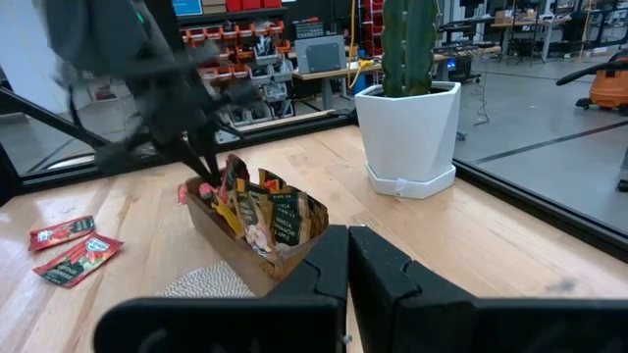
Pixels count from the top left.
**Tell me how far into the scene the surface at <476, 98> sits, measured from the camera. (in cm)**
425

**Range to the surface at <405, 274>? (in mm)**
68

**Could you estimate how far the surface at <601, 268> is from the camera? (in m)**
0.30

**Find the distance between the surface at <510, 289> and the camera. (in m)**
0.29

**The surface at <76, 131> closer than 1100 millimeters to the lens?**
yes

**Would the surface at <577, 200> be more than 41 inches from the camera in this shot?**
yes

